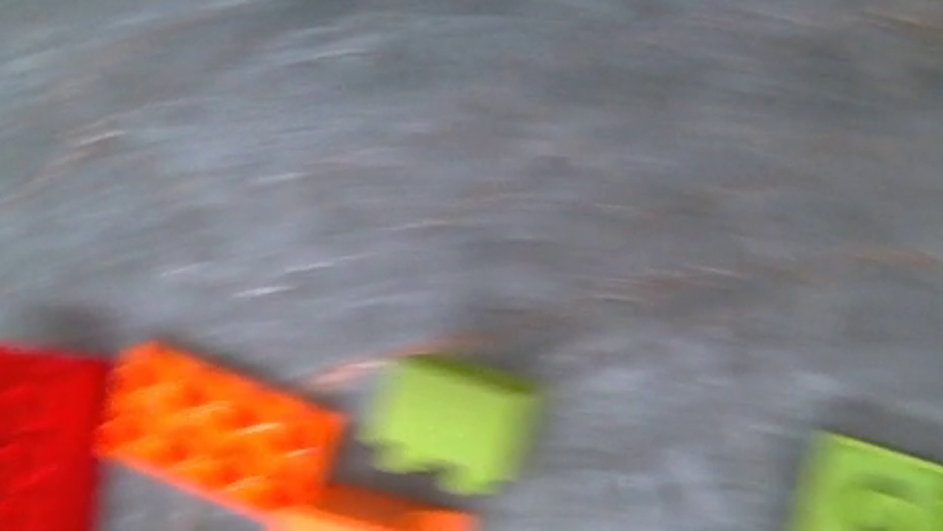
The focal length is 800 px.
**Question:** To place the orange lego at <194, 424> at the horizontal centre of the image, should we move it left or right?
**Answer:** right

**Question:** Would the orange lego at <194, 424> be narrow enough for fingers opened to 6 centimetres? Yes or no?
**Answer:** Yes.

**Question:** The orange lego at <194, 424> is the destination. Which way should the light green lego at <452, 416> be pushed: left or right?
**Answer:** left

